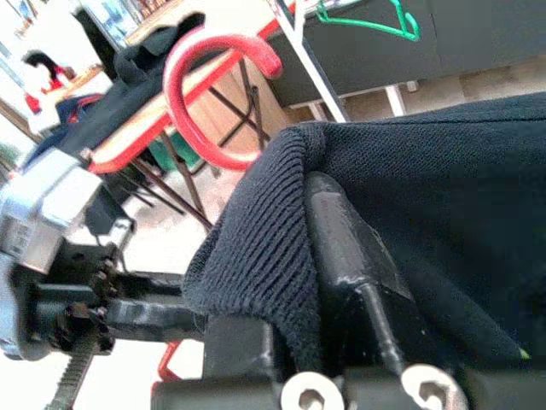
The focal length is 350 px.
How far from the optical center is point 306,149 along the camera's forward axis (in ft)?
0.278

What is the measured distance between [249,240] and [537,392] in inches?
1.94

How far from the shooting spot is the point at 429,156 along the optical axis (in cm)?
9.0

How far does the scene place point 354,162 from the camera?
0.091 meters

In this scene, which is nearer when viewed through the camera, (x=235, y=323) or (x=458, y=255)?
(x=235, y=323)

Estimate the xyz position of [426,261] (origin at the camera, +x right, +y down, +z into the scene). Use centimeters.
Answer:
(4.6, 1.8, 10.1)

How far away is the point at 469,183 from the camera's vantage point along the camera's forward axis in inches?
3.66

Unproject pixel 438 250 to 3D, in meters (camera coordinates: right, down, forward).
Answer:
(0.051, 0.015, 0.104)

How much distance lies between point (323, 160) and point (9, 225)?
128mm

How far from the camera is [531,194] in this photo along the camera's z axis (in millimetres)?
93

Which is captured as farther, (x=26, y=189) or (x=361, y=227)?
(x=26, y=189)

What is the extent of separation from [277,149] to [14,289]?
152mm

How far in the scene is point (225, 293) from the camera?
61mm

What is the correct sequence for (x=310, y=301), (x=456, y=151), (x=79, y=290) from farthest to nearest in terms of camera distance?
(x=79, y=290)
(x=456, y=151)
(x=310, y=301)

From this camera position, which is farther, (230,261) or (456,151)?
(456,151)

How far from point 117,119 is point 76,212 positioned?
2.080 feet

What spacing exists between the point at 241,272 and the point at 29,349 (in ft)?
0.590

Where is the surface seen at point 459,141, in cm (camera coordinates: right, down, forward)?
(4.9, -1.6, 8.9)

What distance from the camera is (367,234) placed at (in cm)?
6.6

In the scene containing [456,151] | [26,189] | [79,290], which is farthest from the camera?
[79,290]

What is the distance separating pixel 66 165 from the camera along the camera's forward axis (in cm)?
16.1

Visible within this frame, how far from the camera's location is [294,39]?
660 millimetres
